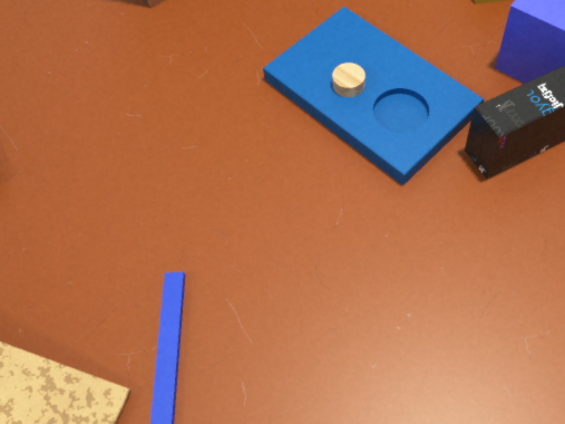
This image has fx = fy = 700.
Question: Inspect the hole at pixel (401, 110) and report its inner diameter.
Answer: About 1.1 inches.

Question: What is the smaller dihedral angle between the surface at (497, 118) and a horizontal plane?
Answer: About 0°.

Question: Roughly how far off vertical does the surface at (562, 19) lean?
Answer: About 90°.

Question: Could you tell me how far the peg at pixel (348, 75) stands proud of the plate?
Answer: About 0.3 inches.

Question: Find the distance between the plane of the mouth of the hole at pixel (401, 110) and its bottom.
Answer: About 0.2 inches.

